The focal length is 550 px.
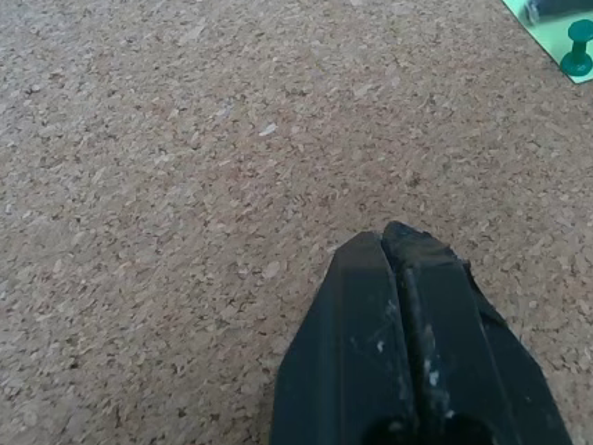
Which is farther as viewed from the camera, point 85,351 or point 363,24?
point 363,24

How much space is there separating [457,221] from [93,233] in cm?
7.3

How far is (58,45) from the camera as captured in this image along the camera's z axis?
5.72 inches

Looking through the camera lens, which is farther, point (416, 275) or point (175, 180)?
point (175, 180)

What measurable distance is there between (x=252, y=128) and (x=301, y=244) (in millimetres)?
33

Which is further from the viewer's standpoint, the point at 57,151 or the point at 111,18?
the point at 111,18

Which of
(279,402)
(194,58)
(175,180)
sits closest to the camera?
(279,402)

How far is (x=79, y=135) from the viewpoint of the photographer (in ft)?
0.417

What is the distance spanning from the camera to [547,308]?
9.7 centimetres

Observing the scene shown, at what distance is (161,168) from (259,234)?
0.028m

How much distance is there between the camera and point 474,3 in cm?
14.8

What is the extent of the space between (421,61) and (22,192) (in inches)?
3.82

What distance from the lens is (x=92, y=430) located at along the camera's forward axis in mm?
91

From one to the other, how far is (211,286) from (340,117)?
50mm

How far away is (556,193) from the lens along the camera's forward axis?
111 millimetres

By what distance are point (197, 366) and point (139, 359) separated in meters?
0.010

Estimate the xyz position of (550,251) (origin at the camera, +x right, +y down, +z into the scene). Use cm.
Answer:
(5.0, 0.6, 10.3)

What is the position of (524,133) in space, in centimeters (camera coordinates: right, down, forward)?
(5.2, -2.0, 12.1)

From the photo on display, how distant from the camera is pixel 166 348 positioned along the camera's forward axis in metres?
0.098

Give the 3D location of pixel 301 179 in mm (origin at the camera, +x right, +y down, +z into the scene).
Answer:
(1, -9, 117)

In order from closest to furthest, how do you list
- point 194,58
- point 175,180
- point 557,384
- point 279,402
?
point 279,402 → point 557,384 → point 175,180 → point 194,58

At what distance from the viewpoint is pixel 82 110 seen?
131 millimetres

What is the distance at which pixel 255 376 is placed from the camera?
9.4cm
